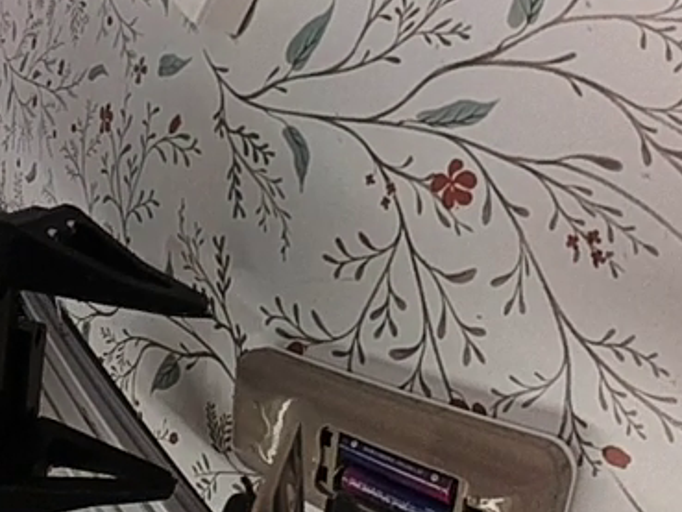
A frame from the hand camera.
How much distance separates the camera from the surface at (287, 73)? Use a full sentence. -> Along the camera's viewing axis, the surface at (287, 73) is 24.1 centimetres out.
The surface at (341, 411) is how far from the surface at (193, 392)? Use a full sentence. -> Going straight from the surface at (193, 392) to the surface at (341, 411) covers 11.4 centimetres.
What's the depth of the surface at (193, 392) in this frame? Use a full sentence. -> The surface at (193, 392) appears at a camera distance of 28.5 centimetres.
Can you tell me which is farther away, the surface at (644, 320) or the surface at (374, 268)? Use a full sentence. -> Looking at the surface at (644, 320) and the surface at (374, 268), the one further back is the surface at (374, 268).
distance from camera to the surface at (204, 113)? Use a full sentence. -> Relative to the camera, the surface at (204, 113) sits at a depth of 27.9 centimetres.
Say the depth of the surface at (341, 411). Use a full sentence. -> The surface at (341, 411) lies at roughly 19.6 centimetres from the camera.
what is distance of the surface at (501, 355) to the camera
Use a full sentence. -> The camera's distance to the surface at (501, 355) comes out to 17.8 centimetres.
